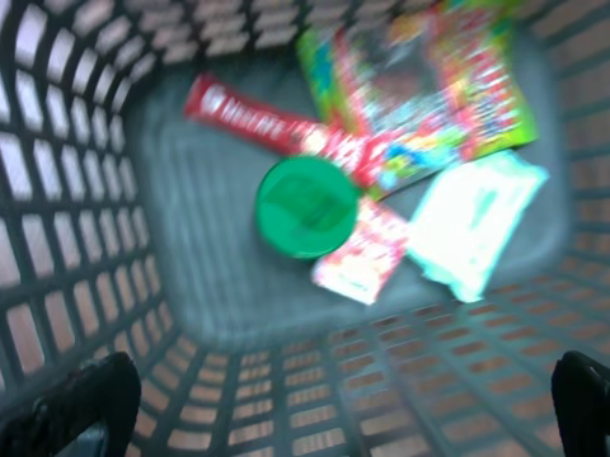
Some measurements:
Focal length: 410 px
Looking through the camera, which side of the white pack does the red bar not sit on, left or right?
right
Suppose the white pack is centered in the frame; which way should the camera turn to center the green lid instead, left or right?
left
If the photo were rotated a quarter turn counterclockwise, would the candy bag at pixel <445, 89> end up nearer the bottom or top?
top
Were the wrist camera rolled upside down about its lens axis, would the small red packet at pixel <362, 249> show up to the left or right of the red bar?
left
